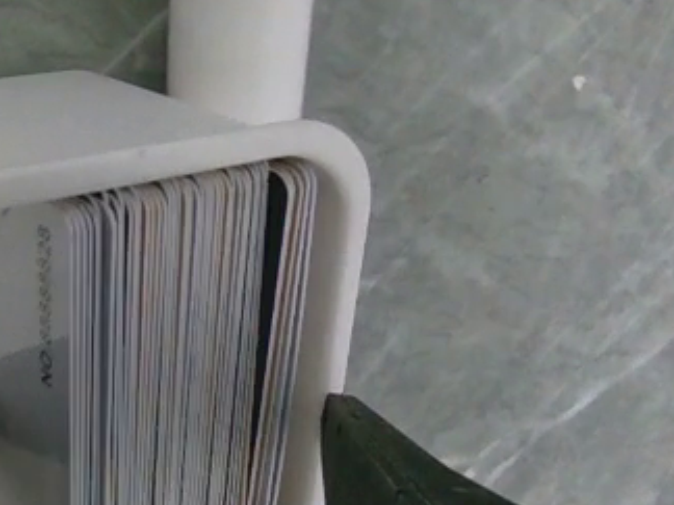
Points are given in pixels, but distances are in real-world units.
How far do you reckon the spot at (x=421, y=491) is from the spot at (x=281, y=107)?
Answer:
about 89 millimeters
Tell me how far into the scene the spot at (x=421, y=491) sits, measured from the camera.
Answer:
about 100 millimeters
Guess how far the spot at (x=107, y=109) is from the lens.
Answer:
about 138 millimeters
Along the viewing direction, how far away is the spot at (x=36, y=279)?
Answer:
about 119 millimeters
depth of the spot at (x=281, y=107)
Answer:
about 169 millimeters
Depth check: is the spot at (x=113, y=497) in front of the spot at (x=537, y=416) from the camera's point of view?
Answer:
yes
